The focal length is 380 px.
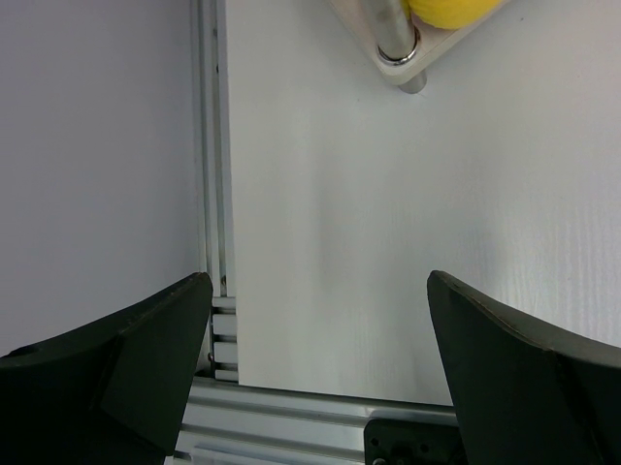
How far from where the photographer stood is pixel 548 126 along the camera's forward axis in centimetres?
28.1

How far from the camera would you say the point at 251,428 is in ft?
1.208

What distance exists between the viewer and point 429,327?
12.19 inches

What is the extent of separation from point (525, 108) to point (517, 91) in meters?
0.015

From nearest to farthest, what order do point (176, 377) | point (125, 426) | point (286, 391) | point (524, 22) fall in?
point (125, 426), point (176, 377), point (524, 22), point (286, 391)

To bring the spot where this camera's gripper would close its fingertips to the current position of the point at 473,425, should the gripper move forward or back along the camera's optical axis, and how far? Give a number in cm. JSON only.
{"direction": "back", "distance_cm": 4.4}

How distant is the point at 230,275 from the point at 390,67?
10.09 inches

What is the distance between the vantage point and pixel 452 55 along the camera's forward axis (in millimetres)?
308

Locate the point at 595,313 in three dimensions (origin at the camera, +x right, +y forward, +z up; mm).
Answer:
(200, 267, -57)

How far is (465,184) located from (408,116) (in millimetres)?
75

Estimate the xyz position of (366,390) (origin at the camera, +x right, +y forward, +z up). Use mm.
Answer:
(44, 328, -137)

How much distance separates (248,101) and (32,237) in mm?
223

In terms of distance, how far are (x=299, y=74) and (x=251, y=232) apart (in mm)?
159

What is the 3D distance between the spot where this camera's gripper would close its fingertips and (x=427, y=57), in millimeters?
192

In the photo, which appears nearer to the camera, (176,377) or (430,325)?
(176,377)

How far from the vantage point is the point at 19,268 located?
0.273 meters

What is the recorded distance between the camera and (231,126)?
388 mm

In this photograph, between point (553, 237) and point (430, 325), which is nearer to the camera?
point (553, 237)

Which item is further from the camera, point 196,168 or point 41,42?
point 196,168

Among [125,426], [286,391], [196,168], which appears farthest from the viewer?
[196,168]

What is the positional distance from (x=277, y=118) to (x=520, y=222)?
23.3 cm

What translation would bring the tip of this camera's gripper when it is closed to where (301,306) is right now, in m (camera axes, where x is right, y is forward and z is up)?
(-0.014, 0.204, -0.049)

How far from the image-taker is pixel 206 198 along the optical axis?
1.408 ft

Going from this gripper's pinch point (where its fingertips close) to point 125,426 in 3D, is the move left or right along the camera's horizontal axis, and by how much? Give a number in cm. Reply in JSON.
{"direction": "left", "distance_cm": 4.4}

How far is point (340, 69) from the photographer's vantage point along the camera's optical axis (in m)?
0.344

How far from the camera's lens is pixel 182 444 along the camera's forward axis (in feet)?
1.306

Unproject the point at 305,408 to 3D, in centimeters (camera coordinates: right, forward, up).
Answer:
(-1.0, 34.8, -16.2)
